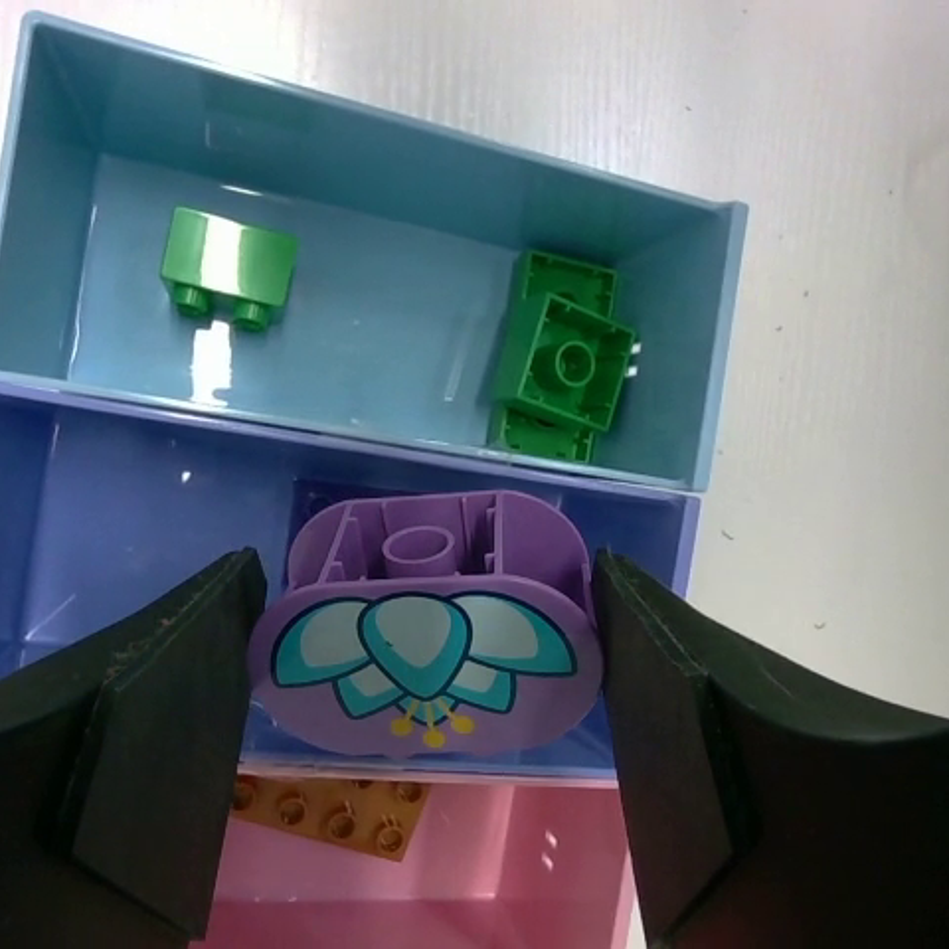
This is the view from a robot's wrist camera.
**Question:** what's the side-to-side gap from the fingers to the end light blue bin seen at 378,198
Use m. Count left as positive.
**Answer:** 0.016

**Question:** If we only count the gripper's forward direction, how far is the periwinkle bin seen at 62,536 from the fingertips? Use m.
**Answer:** 0.046

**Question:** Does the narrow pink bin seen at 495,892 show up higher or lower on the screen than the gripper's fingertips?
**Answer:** lower

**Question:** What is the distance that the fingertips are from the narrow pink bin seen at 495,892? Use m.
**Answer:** 0.164

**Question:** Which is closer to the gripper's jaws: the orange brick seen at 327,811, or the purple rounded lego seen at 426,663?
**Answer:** purple rounded lego

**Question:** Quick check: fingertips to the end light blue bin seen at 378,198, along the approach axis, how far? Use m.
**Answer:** 0.122

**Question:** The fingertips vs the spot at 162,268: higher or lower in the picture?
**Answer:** lower

